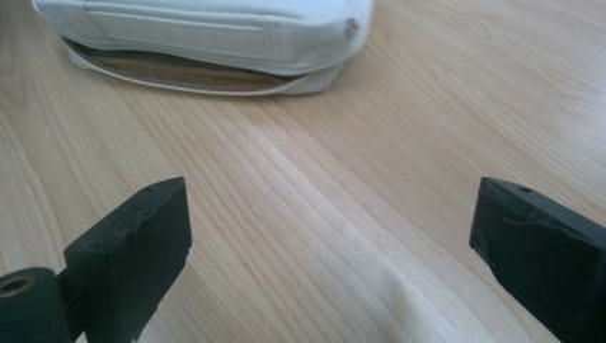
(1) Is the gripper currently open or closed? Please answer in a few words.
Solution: It is open.
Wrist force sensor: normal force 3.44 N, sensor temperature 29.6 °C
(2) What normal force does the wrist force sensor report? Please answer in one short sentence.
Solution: The wrist force sensor reports a normal force of 3.44 N.
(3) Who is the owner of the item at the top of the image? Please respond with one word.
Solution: Unknown
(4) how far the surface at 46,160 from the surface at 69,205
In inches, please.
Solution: 1.6 inches.
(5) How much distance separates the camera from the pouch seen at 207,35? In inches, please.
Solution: 7.0 inches.
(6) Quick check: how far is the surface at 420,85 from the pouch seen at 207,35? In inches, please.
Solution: 5.4 inches.
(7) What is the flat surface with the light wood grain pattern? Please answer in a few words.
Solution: A wooden tabletop or similar surface
